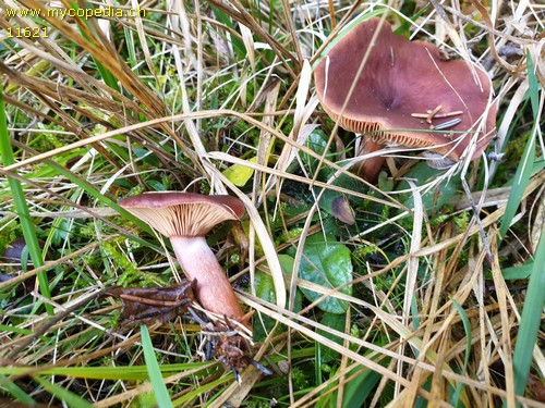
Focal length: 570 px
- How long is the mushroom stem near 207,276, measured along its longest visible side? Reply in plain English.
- 4.2 cm.
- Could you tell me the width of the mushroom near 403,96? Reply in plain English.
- roughly 7.6 cm
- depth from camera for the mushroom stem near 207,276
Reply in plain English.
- It's roughly 21.7 cm from the lens.
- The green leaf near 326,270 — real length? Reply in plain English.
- I'd guess 3.2 cm.
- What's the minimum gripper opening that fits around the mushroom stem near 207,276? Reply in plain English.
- Close to 1.2 cm.
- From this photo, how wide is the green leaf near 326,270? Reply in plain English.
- It measures about 2.1 cm.
